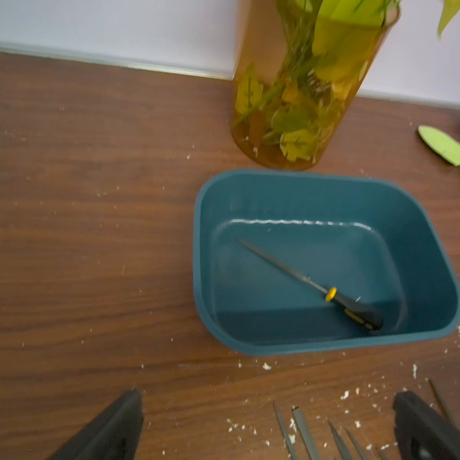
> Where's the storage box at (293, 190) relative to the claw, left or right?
right
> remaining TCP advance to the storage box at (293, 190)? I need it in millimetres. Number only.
218
